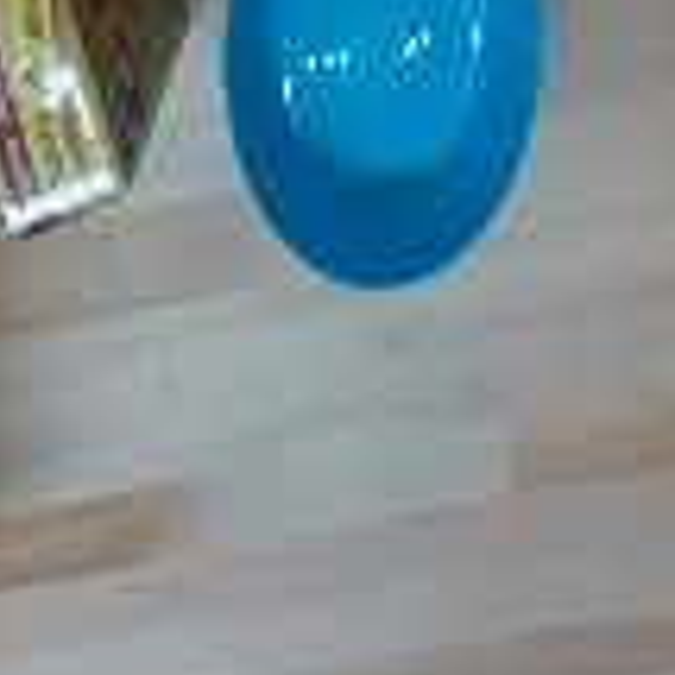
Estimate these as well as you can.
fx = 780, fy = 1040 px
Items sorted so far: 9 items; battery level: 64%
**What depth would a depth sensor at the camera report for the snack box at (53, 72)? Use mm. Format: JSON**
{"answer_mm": 218}

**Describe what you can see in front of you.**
A shiny round dish and part of a printed package sit at the top of the view, both cut off by the edge of the photo. They rest on a wooden surface made of light strips, and the rest of that surface is empty.

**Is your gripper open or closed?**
Can't tell; no gripper is visible.

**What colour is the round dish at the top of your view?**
The dish is bright blue.

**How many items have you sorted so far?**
9 items

